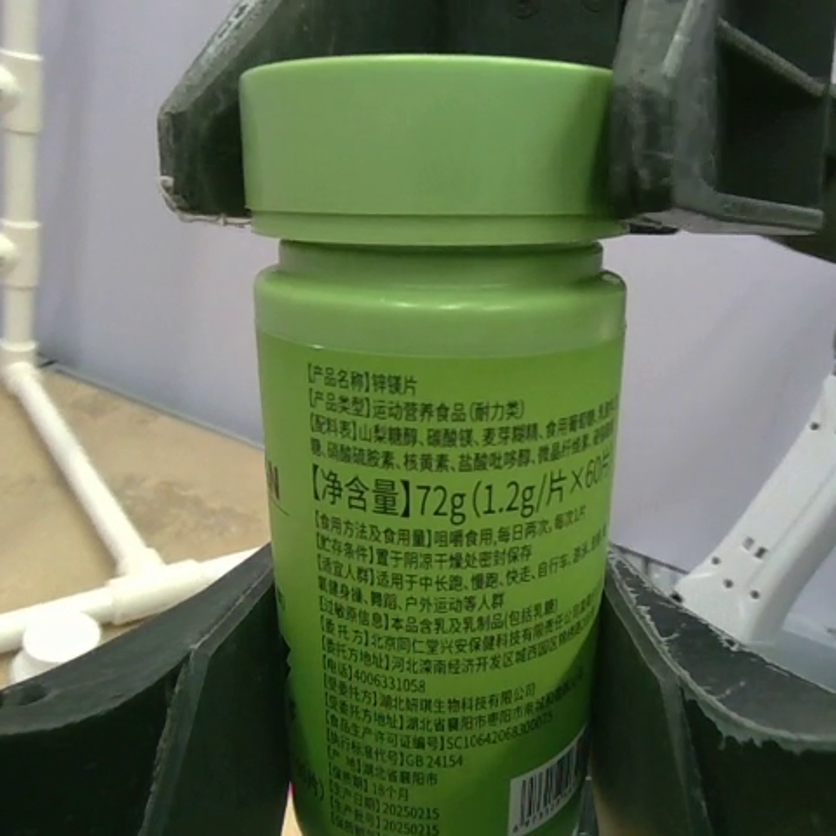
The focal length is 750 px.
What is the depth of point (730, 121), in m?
0.13
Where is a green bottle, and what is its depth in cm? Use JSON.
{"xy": [439, 300], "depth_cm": 8.1}
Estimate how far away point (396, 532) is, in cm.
9.0
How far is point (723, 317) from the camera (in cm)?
72.2
